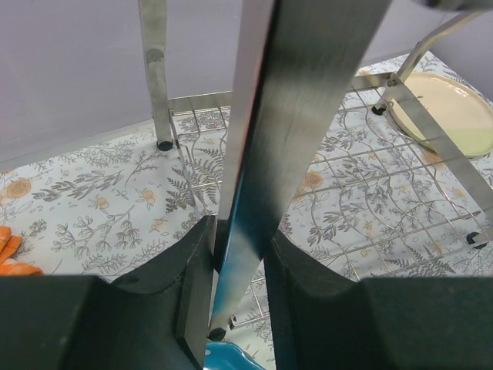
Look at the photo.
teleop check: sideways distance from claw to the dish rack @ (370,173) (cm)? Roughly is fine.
20cm to the right
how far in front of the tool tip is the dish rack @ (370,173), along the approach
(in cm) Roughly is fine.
23cm
